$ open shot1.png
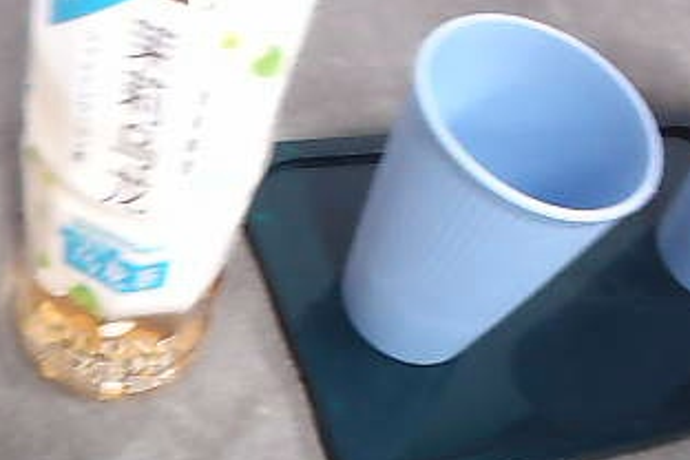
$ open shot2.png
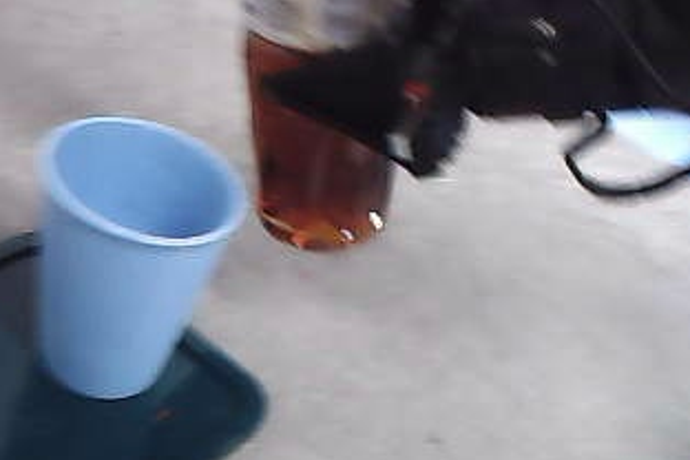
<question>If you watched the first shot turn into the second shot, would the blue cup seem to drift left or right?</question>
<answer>left</answer>
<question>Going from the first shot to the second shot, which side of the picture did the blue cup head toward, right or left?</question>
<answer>left</answer>
